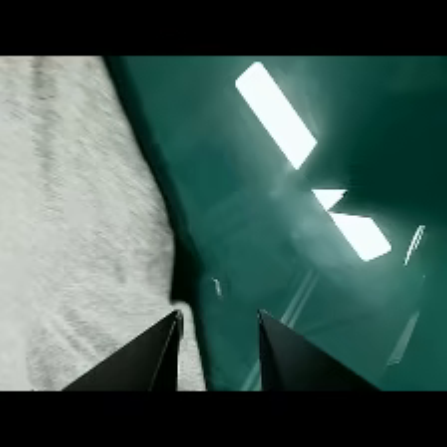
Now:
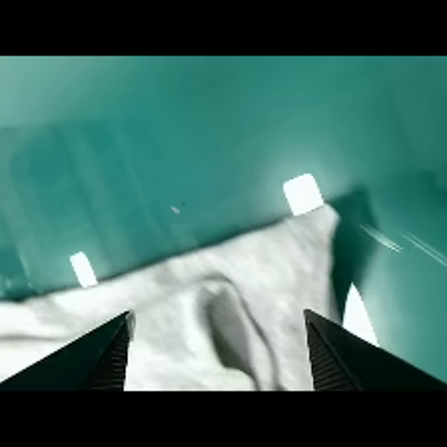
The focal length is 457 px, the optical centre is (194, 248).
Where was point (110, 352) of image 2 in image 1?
on the gripper
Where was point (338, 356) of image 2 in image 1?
on the gripper
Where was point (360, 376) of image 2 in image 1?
on the gripper
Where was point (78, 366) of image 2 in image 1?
on the gripper
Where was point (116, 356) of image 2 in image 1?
on the gripper
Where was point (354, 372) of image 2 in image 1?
on the gripper
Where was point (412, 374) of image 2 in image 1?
on the gripper
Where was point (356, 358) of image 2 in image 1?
on the gripper
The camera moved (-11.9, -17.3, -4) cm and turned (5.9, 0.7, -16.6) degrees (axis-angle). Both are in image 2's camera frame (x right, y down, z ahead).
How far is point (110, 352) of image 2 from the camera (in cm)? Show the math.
Same point in image 1: it moves with the camera, so can't triangulate
Depth ≈ 13.8 cm
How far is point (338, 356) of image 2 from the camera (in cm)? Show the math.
Same point in image 1: it moves with the camera, so can't triangulate
Depth ≈ 12.9 cm
